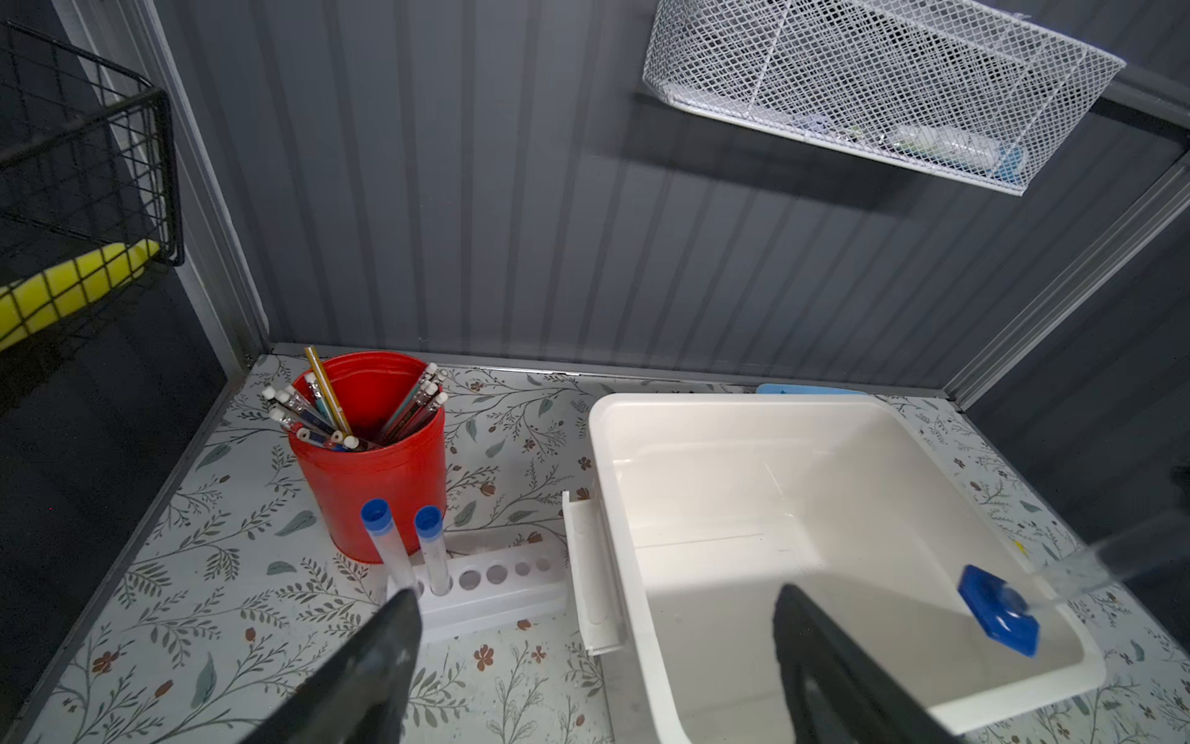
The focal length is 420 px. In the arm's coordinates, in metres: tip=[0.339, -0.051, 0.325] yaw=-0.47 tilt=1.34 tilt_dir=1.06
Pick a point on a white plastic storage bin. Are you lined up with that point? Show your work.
White plastic storage bin: at (758, 491)
Spot straight below the gripper: below the image
Error right in the image ≈ 0.244 m
Error up in the image ≈ 0.240 m
Image right, in the arm's axes = (cos(yaw), sin(yaw)) = (cos(-0.47), sin(-0.47)) = (0.892, -0.453)
Image up, in the arm's axes = (-sin(yaw), cos(yaw)) = (0.453, 0.892)
Move = error right × image right + error up × image up = 0.244 × (0.892, -0.453) + 0.240 × (0.453, 0.892) = (0.326, 0.104) m
Target = tip + move = (0.339, -0.051) + (0.326, 0.104) = (0.665, 0.053) m
Length of the move = √(0.326² + 0.104²) = 0.342 m
Lined up (within 0.02 m)? 0.342 ≥ 0.02, so no
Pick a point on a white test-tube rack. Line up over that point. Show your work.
White test-tube rack: at (506, 584)
Spot straight below the gripper: below the image
Error right in the image ≈ -0.023 m
Error up in the image ≈ 0.120 m
Image right, in the arm's axes = (cos(yaw), sin(yaw)) = (cos(-0.47), sin(-0.47)) = (0.892, -0.453)
Image up, in the arm's axes = (-sin(yaw), cos(yaw)) = (0.453, 0.892)
Move = error right × image right + error up × image up = -0.023 × (0.892, -0.453) + 0.120 × (0.453, 0.892) = (0.034, 0.117) m
Target = tip + move = (0.339, -0.051) + (0.034, 0.117) = (0.373, 0.066) m
Length of the move = √(0.034² + 0.117²) = 0.122 m
Lined up before moving (within 0.02 m)? 0.122 ≥ 0.02, so no
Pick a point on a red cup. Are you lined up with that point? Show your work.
Red cup: at (398, 473)
Spot straight below the gripper: below the image
Error right in the image ≈ -0.112 m
Error up in the image ≈ 0.155 m
Image right, in the arm's axes = (cos(yaw), sin(yaw)) = (cos(-0.47), sin(-0.47)) = (0.892, -0.453)
Image up, in the arm's axes = (-sin(yaw), cos(yaw)) = (0.453, 0.892)
Move = error right × image right + error up × image up = -0.112 × (0.892, -0.453) + 0.155 × (0.453, 0.892) = (-0.030, 0.189) m
Target = tip + move = (0.339, -0.051) + (-0.030, 0.189) = (0.309, 0.138) m
Length of the move = √((-0.030)² + 0.189²) = 0.191 m
Lined up (within 0.02 m)? 0.191 ≥ 0.02, so no
